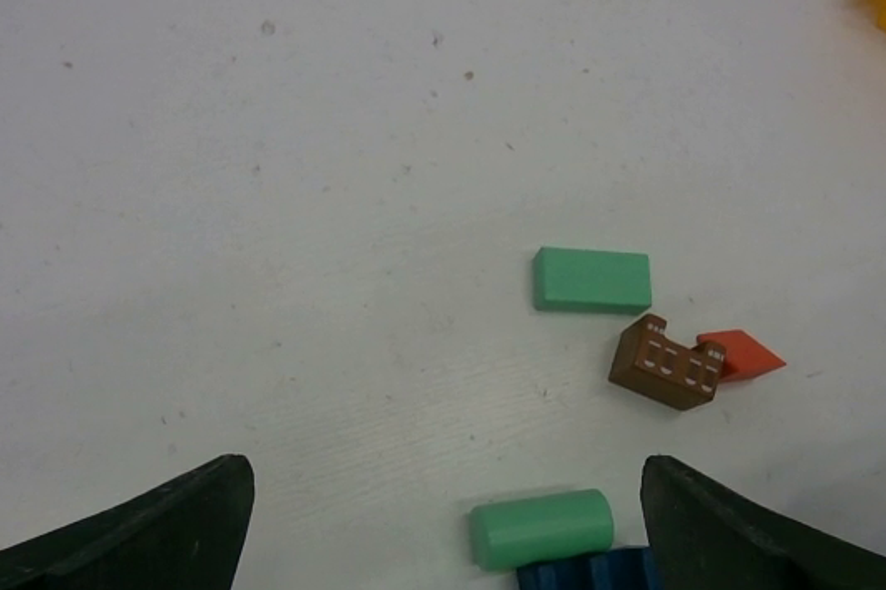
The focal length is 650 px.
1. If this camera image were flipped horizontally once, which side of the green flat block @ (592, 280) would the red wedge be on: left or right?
Left
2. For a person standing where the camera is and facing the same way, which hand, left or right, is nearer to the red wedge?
Right
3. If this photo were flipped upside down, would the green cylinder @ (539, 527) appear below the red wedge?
No
